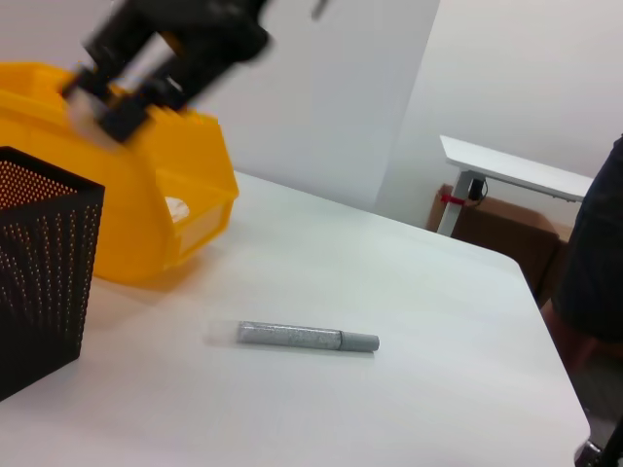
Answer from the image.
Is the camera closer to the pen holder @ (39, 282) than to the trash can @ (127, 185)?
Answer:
Yes
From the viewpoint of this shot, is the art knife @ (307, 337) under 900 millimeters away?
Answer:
Yes
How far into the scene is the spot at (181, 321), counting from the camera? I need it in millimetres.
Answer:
421
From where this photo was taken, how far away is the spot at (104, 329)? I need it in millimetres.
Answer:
388
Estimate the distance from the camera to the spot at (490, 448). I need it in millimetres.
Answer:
377
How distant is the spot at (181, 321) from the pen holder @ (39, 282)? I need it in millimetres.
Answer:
137
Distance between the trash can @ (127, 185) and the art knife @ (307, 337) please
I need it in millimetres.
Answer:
165
